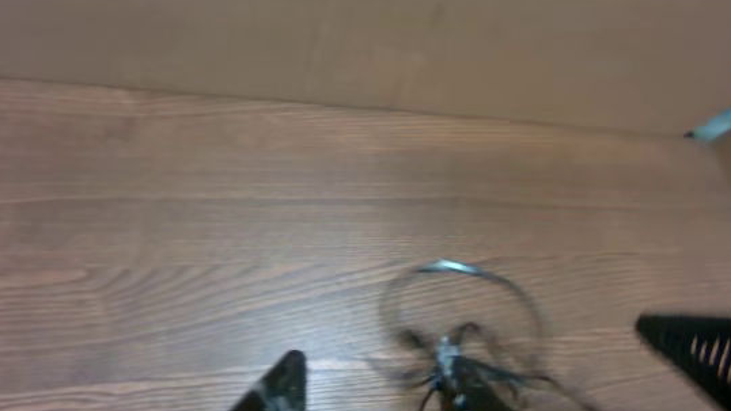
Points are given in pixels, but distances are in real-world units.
The spot at pixel (550, 305) and the spot at pixel (204, 200) are 50.6 centimeters apart.
Relative to the camera, the spot at pixel (468, 106) is deeper than the spot at pixel (550, 305) by 10.4 centimeters.
The distance from the camera to the spot at pixel (204, 200) comes out to 56.7 centimeters.
Of the spot at pixel (628, 360) and the spot at pixel (381, 8), the lower depth value goes to the spot at pixel (381, 8).
From the viewpoint of this photo, the spot at pixel (432, 331) is 56.8 centimeters away.
